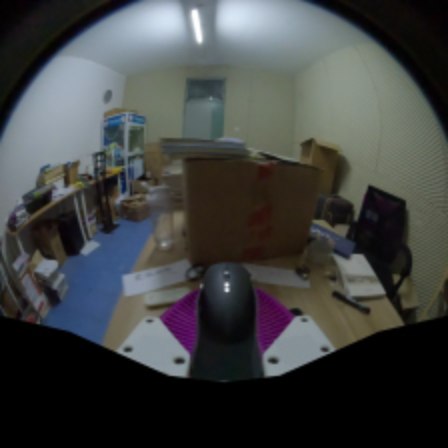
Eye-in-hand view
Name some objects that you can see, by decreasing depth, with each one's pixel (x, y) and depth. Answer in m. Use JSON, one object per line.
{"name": "white shelving unit", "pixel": [125, 133], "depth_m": 2.419}
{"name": "brown cardboard box", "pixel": [135, 209], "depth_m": 2.375}
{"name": "brown cardboard box", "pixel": [321, 155], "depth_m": 1.790}
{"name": "clear plastic bottle", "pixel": [159, 197], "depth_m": 0.506}
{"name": "white paper sheet", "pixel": [279, 277], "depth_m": 0.483}
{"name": "brown cardboard box", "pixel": [237, 211], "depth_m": 0.459}
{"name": "white paper sheet", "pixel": [139, 283], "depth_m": 0.422}
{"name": "stack of papers", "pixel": [359, 279], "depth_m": 0.419}
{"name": "stack of papers", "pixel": [173, 147], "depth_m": 0.393}

